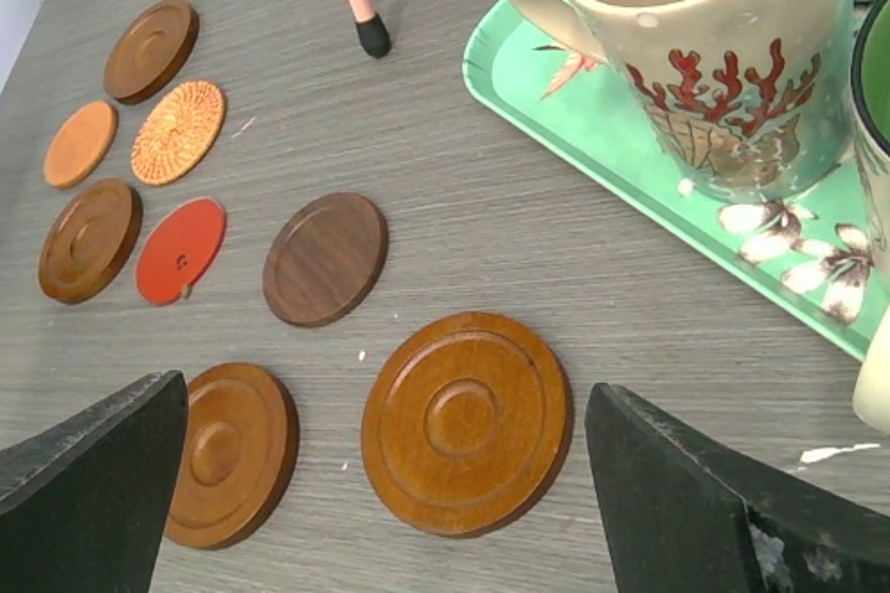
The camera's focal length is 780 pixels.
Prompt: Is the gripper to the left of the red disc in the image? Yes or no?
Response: No.

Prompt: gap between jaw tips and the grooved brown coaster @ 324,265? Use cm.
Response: Estimated at 32.5 cm.

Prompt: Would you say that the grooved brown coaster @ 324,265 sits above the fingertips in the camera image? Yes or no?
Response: Yes.

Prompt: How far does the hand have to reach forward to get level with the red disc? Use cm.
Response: The red disc is 30.7 cm ahead.

